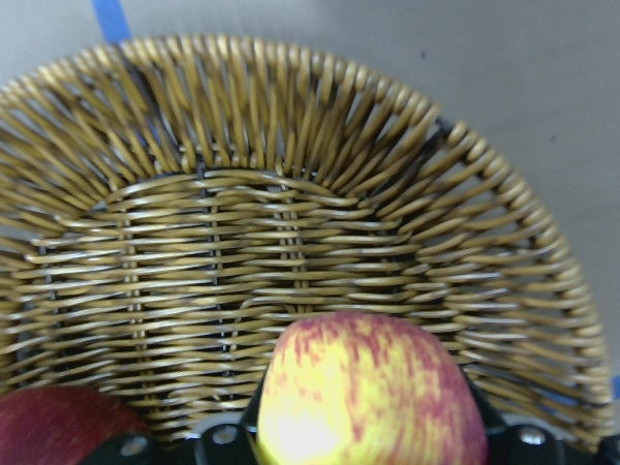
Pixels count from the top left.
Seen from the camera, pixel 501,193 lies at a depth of 15.2 centimetres.
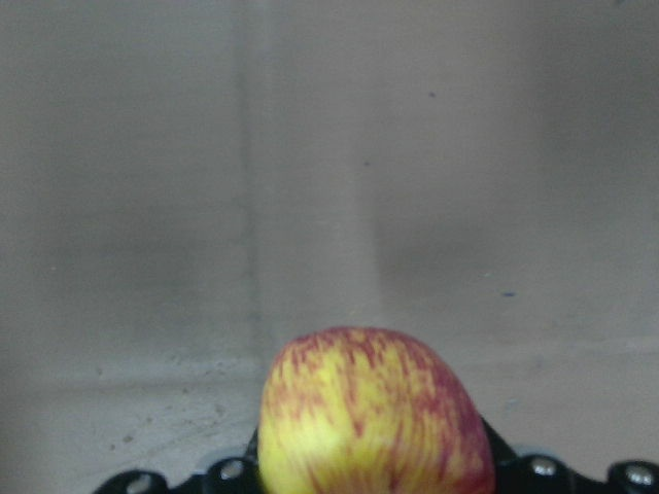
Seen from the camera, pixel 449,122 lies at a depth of 26.1 centimetres.
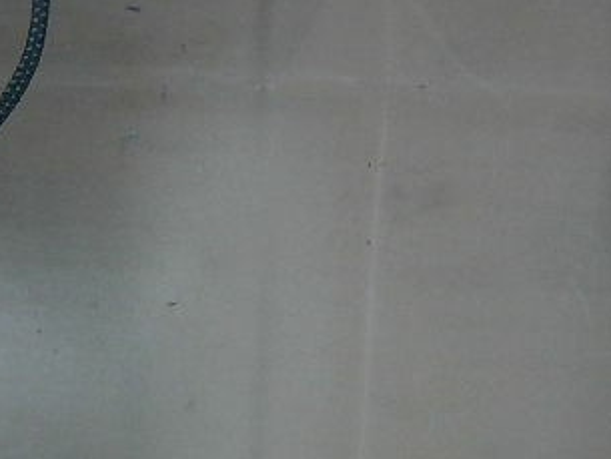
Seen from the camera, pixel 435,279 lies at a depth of 45.4 centimetres.
